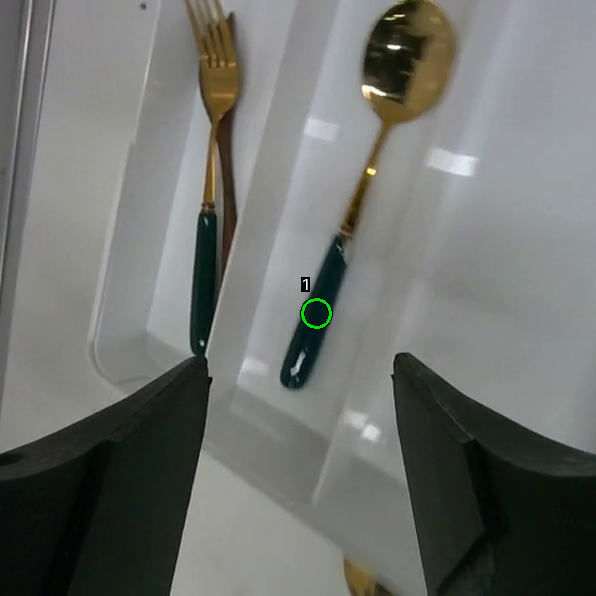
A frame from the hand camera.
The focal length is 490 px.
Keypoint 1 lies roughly 4 inches from the fingertips.
